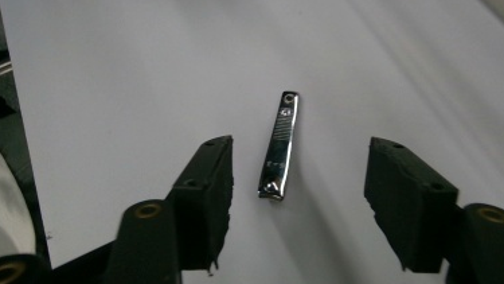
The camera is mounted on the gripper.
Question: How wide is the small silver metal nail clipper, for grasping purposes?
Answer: 10 millimetres

